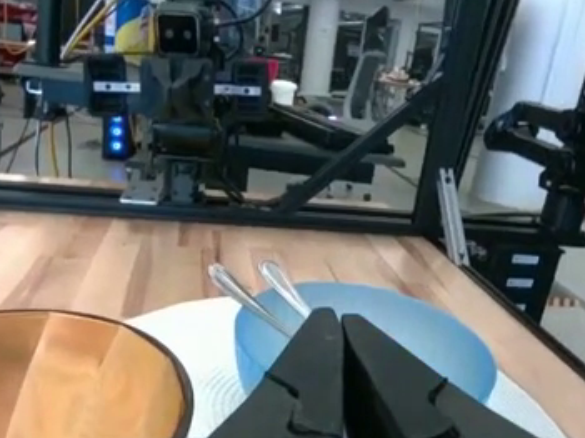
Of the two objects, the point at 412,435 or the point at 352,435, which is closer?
the point at 412,435

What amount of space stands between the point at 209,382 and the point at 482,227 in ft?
2.313

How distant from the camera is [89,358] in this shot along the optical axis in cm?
16.4

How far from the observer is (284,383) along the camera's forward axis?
2.90 inches

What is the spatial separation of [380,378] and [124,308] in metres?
0.567

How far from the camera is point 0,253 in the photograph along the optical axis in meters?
0.689

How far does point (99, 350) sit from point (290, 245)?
2.201 ft

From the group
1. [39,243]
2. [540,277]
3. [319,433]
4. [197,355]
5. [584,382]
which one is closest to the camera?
[319,433]

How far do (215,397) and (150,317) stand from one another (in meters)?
0.158

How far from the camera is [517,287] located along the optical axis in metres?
1.061

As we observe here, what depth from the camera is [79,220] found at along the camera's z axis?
0.817 metres

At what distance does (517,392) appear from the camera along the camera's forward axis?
54.2cm

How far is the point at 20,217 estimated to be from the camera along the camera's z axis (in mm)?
809

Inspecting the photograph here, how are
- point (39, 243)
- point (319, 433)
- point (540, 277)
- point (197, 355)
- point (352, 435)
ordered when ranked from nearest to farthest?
point (319, 433) → point (352, 435) → point (197, 355) → point (39, 243) → point (540, 277)

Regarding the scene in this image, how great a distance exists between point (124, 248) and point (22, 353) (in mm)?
603

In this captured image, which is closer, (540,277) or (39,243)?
(39,243)

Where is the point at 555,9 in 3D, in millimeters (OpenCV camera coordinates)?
(1922, -1528, 3959)

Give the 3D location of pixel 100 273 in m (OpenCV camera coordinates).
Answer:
(-0.239, 0.069, 0.671)

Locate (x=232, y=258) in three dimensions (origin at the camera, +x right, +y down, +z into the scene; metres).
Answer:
(-0.084, 0.057, 0.756)

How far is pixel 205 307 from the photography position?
0.622 m

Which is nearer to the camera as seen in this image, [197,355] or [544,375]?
[197,355]

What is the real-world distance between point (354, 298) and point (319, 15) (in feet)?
14.000

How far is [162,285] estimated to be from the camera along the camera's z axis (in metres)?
0.662
